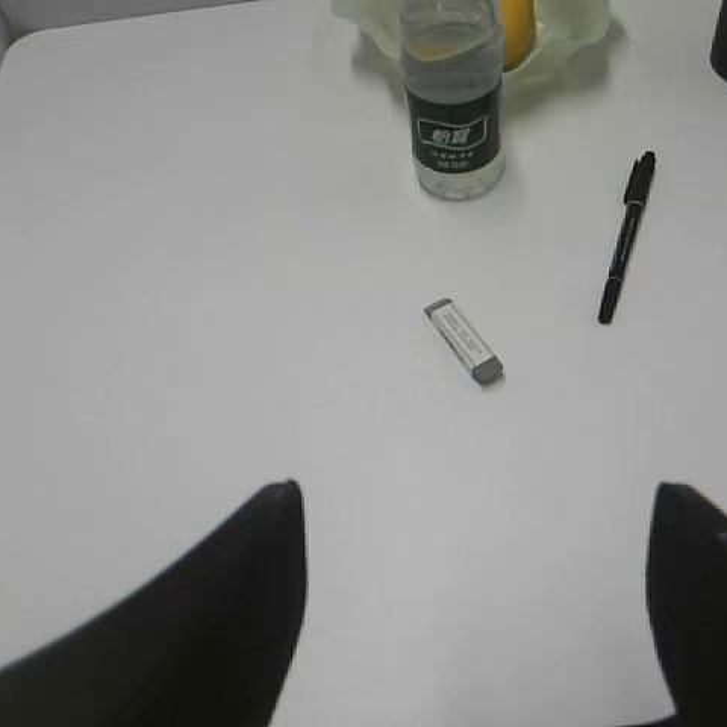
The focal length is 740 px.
fingertip plane to the bottle located at <452, 38> ... 335 mm
the pen located at <636, 193> horizontal side vs hand ... Right
Fingers up or down in cam image for the bottle located at <452, 38> ... Up
